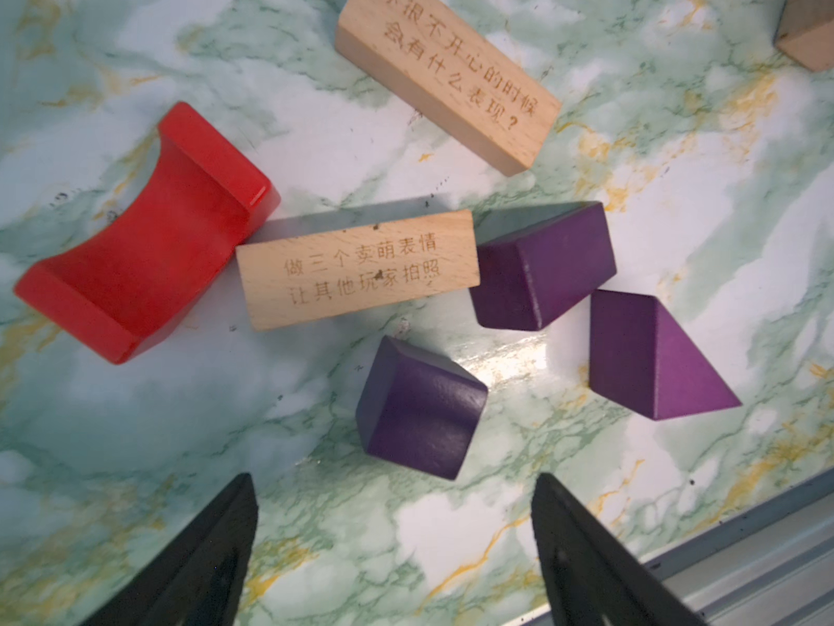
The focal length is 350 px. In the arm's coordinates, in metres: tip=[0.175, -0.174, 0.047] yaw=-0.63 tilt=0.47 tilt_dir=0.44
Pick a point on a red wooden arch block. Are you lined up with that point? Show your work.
Red wooden arch block: at (147, 238)
Going straight down, the gripper lands at: (376, 461)
Offset right in the image ≈ -0.065 m
Offset up in the image ≈ 0.065 m
Image right, in the arm's axes = (cos(yaw), sin(yaw)) = (cos(-0.63), sin(-0.63)) = (0.808, -0.589)
Image up, in the arm's axes = (-sin(yaw), cos(yaw)) = (0.589, 0.808)
Move = offset right × image right + offset up × image up = -0.065 × (0.808, -0.589) + 0.065 × (0.589, 0.808) = (-0.014, 0.091) m
New position = tip + move = (0.175, -0.174) + (-0.014, 0.091) = (0.161, -0.083) m
Distance to move = √((-0.014)² + 0.091²) = 0.092 m
Lined up (within 0.02 m)? 0.092 ≥ 0.02, so no
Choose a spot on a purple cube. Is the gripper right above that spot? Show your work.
Purple cube: at (416, 405)
Going straight down, the gripper lands at: (376, 461)
Offset right in the image ≈ 0.013 m
Offset up in the image ≈ 0.017 m
Image right, in the arm's axes = (cos(yaw), sin(yaw)) = (cos(-0.63), sin(-0.63)) = (0.808, -0.589)
Image up, in the arm's axes = (-sin(yaw), cos(yaw)) = (0.589, 0.808)
Move = offset right × image right + offset up × image up = 0.013 × (0.808, -0.589) + 0.017 × (0.589, 0.808) = (0.021, 0.006) m
New position = tip + move = (0.175, -0.174) + (0.021, 0.006) = (0.196, -0.168) m
Distance to move = √(0.021² + 0.006²) = 0.022 m
Lined up (within 0.02 m)? 0.022 ≥ 0.02, so no
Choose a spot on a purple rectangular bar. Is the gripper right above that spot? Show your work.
Purple rectangular bar: at (541, 264)
Going straight down, the gripper lands at: (376, 461)
Offset right in the image ≈ 0.057 m
Offset up in the image ≈ 0.058 m
Image right, in the arm's axes = (cos(yaw), sin(yaw)) = (cos(-0.63), sin(-0.63)) = (0.808, -0.589)
Image up, in the arm's axes = (-sin(yaw), cos(yaw)) = (0.589, 0.808)
Move = offset right × image right + offset up × image up = 0.057 × (0.808, -0.589) + 0.058 × (0.589, 0.808) = (0.080, 0.013) m
New position = tip + move = (0.175, -0.174) + (0.080, 0.013) = (0.255, -0.161) m
Distance to move = √(0.080² + 0.013²) = 0.081 m
Lined up (within 0.02 m)? 0.081 ≥ 0.02, so no
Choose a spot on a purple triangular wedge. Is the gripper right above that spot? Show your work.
Purple triangular wedge: at (655, 358)
Going straight down, the gripper lands at: (376, 461)
Offset right in the image ≈ 0.097 m
Offset up in the image ≈ 0.026 m
Image right, in the arm's axes = (cos(yaw), sin(yaw)) = (cos(-0.63), sin(-0.63)) = (0.808, -0.589)
Image up, in the arm's axes = (-sin(yaw), cos(yaw)) = (0.589, 0.808)
Move = offset right × image right + offset up × image up = 0.097 × (0.808, -0.589) + 0.026 × (0.589, 0.808) = (0.094, -0.036) m
New position = tip + move = (0.175, -0.174) + (0.094, -0.036) = (0.269, -0.210) m
Distance to move = √(0.094² + (-0.036)²) = 0.101 m
Lined up (within 0.02 m)? 0.101 ≥ 0.02, so no
